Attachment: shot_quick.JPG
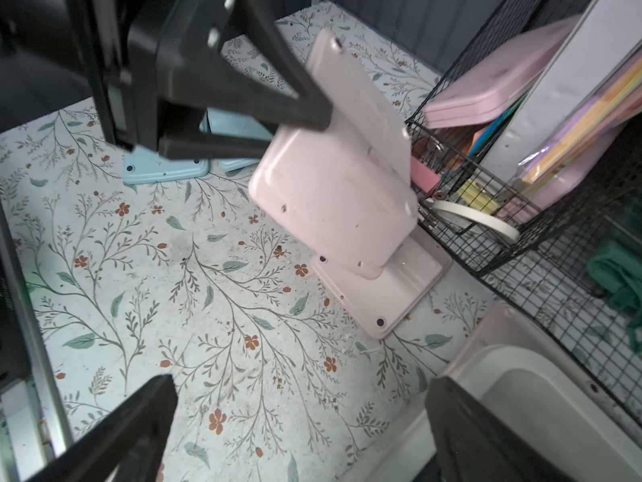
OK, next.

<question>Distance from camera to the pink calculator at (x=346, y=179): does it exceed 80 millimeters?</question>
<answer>yes</answer>
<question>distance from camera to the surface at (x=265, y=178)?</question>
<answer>approx. 146 millimeters</answer>
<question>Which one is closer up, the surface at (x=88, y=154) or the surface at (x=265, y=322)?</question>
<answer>the surface at (x=265, y=322)</answer>
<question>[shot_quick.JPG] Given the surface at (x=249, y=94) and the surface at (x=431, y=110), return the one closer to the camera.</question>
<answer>the surface at (x=249, y=94)</answer>
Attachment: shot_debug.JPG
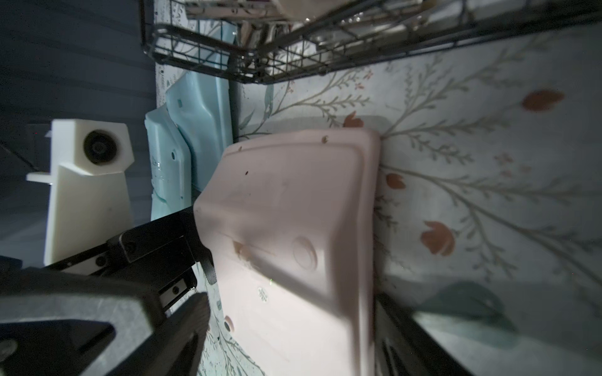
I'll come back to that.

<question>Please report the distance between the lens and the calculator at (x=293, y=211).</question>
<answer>approx. 87 millimeters</answer>
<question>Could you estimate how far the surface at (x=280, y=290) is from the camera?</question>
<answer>approx. 96 millimeters</answer>
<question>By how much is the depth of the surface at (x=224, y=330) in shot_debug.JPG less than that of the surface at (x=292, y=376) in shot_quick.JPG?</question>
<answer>45 millimeters</answer>
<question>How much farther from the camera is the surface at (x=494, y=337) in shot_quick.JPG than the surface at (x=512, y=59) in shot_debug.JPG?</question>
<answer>245 millimeters</answer>
